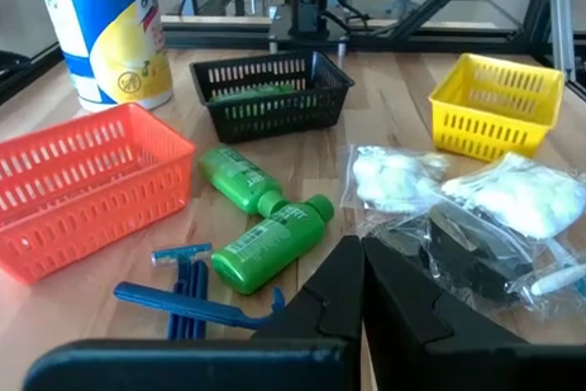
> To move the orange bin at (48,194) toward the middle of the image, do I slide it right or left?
right
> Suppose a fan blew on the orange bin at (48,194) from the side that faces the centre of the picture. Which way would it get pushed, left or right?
left
